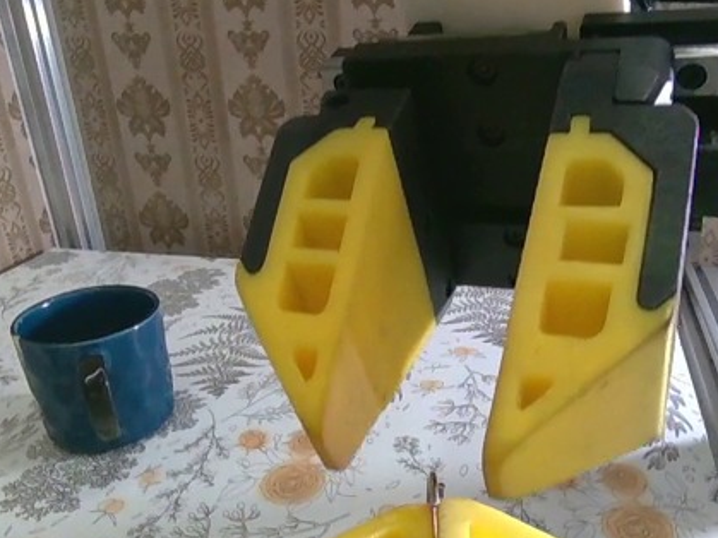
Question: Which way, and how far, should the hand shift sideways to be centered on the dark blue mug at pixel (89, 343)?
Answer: left 202 mm

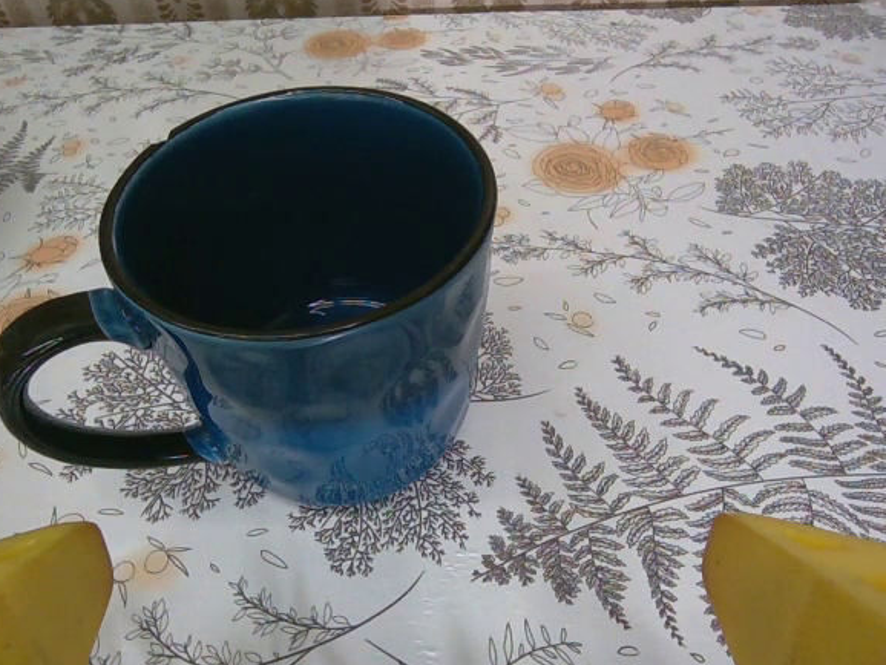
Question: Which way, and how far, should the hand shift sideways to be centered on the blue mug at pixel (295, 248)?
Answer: left 33 mm

